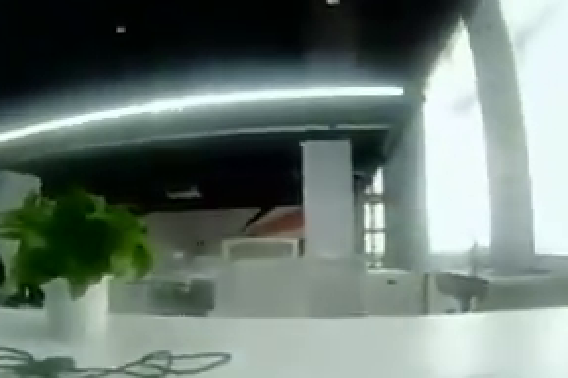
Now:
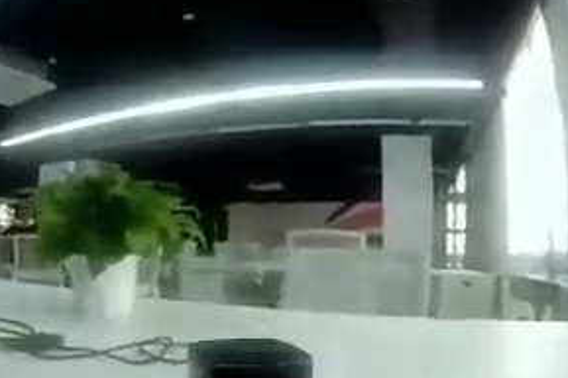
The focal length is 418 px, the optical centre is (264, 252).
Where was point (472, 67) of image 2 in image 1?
[393, 75]
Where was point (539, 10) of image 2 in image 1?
[462, 23]
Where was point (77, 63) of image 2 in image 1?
[7, 76]
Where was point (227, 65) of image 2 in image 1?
[153, 76]
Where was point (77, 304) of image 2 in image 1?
[54, 325]
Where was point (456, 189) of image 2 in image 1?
[374, 191]
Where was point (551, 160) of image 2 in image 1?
[471, 163]
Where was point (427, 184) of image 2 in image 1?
[347, 187]
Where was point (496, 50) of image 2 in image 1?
[417, 58]
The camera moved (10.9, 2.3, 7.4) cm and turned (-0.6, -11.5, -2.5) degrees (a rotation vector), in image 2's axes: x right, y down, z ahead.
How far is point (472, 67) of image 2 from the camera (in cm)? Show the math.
In image 1: (393, 75)
Lens distortion: too large to triangulate
Estimated depth: about 323.9 cm
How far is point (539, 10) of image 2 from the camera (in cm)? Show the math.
In image 1: (462, 23)
Lens distortion: too large to triangulate
Estimated depth: about 213.3 cm
